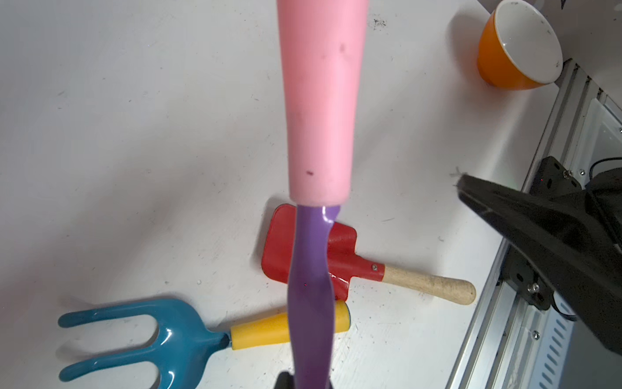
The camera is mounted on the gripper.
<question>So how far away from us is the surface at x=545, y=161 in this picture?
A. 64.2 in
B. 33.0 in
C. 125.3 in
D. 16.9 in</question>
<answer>D</answer>
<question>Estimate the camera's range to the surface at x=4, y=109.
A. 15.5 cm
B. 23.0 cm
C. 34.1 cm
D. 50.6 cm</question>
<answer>B</answer>
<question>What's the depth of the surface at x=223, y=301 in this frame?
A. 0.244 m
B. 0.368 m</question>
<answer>A</answer>
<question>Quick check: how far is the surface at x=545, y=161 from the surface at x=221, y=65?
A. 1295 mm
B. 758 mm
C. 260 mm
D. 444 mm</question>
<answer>D</answer>
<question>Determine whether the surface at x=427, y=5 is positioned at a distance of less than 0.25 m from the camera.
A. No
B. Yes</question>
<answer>A</answer>
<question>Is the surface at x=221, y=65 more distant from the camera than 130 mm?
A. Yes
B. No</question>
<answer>A</answer>
